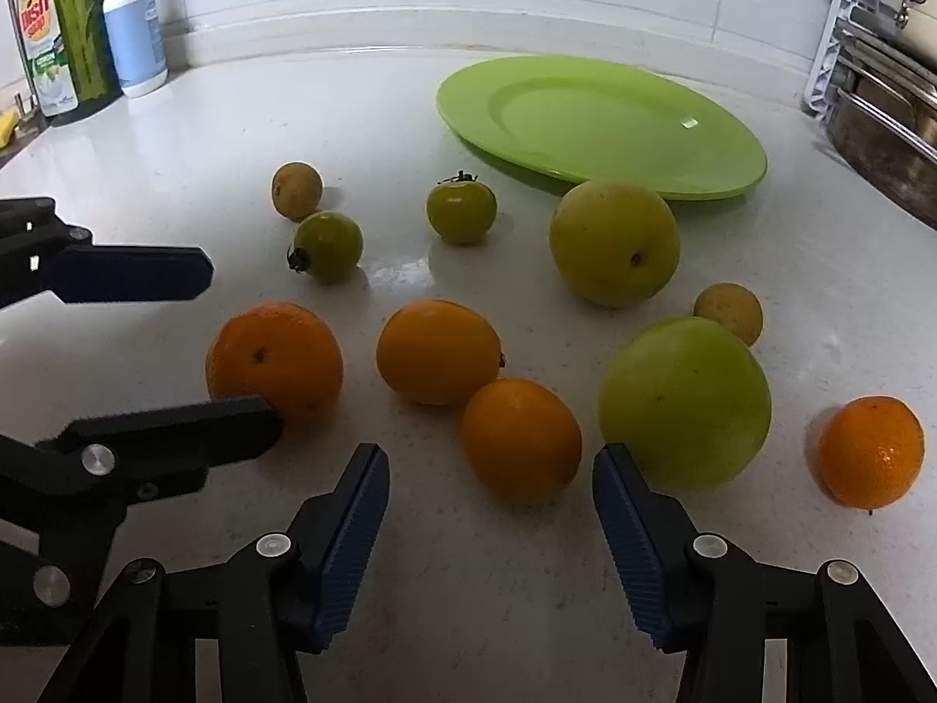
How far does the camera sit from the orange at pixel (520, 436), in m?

0.118 meters from the camera.

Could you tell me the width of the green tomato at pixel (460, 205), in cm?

2.9 centimeters wide.

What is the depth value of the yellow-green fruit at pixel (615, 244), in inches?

Looks like 6.3 inches.

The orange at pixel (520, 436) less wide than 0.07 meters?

yes

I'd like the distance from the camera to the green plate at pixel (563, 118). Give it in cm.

Maybe 30.4 centimeters.

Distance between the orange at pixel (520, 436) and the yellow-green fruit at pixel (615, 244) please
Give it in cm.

Looks like 7.8 centimeters.

